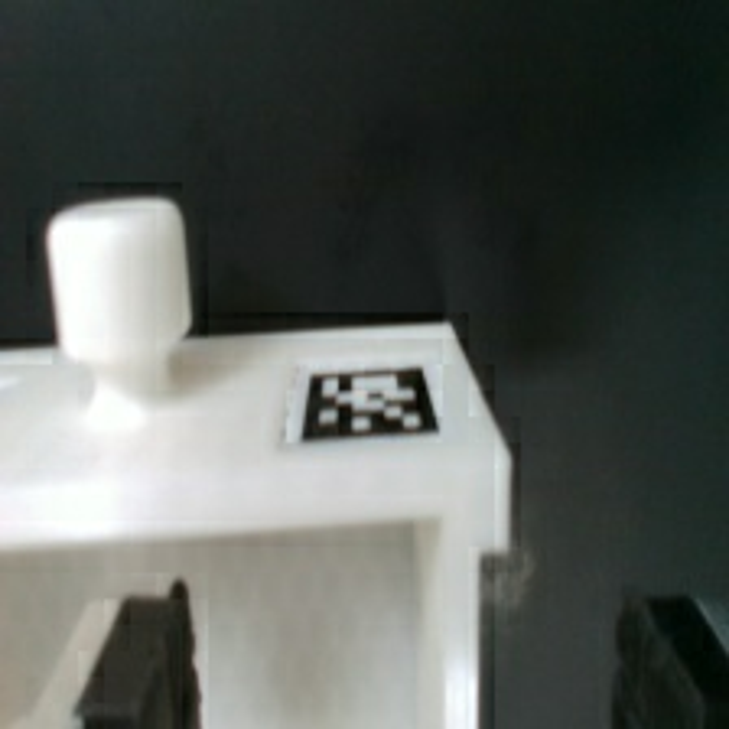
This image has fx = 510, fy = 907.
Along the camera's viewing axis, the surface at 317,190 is 103 mm out.
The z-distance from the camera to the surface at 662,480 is 117 mm.
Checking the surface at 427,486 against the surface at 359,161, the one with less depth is the surface at 427,486.
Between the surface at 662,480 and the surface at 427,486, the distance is 77 mm.
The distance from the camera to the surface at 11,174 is 101 mm.
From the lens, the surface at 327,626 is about 119 mm away.
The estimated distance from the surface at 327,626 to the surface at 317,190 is 56 mm.
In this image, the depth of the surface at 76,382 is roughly 93 mm.
